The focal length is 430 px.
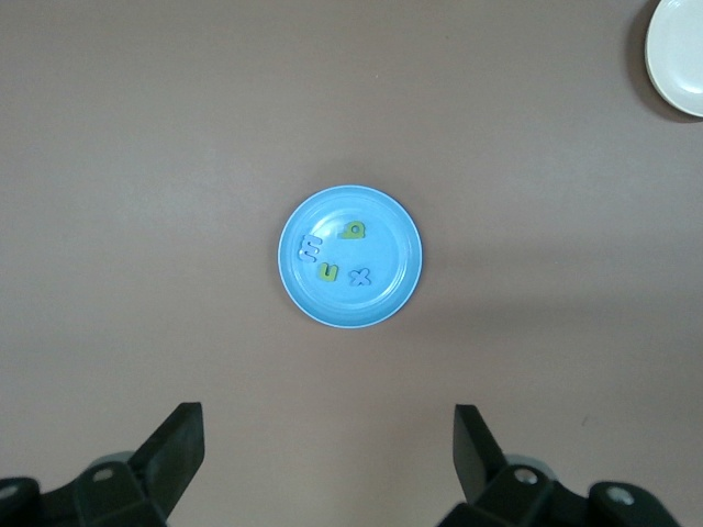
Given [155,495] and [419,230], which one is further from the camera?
[419,230]

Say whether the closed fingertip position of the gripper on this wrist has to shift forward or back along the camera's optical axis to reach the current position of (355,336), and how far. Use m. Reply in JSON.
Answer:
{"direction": "forward", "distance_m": 0.464}

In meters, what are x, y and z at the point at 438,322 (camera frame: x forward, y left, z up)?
(0.629, -0.124, -0.080)

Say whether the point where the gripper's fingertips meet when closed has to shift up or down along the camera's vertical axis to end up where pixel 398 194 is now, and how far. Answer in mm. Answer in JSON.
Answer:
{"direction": "up", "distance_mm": 167}

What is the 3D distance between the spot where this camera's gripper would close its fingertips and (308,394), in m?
0.494

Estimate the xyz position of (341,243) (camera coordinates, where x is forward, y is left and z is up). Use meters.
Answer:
(0.608, 0.020, 0.036)

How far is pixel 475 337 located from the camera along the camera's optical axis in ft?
2.074

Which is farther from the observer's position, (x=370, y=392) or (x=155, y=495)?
(x=370, y=392)

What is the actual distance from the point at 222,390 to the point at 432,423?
320 millimetres

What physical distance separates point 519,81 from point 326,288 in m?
0.398

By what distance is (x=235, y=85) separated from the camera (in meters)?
0.587

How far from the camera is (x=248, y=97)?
58.9 cm

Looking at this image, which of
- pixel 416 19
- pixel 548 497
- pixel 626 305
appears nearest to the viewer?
pixel 548 497

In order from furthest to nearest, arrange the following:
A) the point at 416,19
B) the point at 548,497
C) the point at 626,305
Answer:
1. the point at 626,305
2. the point at 416,19
3. the point at 548,497

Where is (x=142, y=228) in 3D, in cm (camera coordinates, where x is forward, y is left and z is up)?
(60.6, 30.4, 5.6)

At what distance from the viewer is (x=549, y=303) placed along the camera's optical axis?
62.9 cm

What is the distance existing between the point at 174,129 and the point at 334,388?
43.7 centimetres

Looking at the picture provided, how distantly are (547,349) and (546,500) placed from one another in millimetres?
596

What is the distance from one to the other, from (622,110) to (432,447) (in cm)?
56.7

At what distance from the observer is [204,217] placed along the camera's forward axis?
60.6 cm

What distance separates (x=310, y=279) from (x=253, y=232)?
106 millimetres

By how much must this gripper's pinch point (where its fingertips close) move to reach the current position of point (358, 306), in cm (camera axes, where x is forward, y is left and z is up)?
(44.8, -1.6, 0.7)

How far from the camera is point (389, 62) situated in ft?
1.931

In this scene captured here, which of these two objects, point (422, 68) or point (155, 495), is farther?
point (422, 68)

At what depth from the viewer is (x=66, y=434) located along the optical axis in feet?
2.089

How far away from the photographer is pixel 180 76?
0.584 metres

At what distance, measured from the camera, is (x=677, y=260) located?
2.055ft
